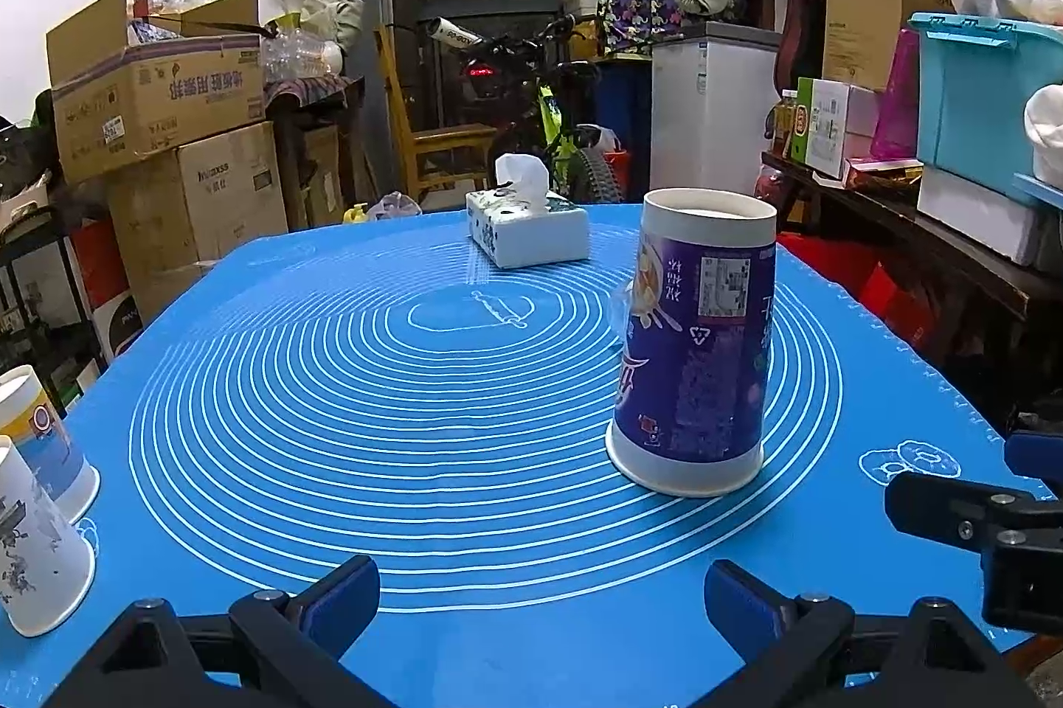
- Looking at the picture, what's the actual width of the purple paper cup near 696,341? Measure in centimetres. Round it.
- 6cm.
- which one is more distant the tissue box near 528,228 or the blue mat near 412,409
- The tissue box.
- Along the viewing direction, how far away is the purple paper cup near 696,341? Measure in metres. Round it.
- 0.21m.
